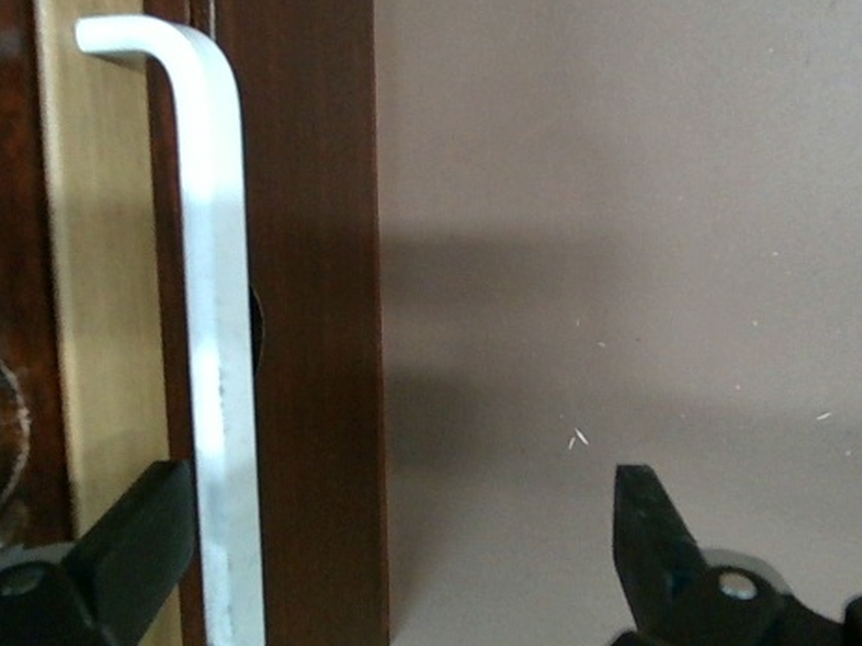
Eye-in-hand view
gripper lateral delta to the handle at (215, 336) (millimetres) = left 38
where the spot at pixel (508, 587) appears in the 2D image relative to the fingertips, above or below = below
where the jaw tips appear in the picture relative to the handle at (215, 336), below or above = below
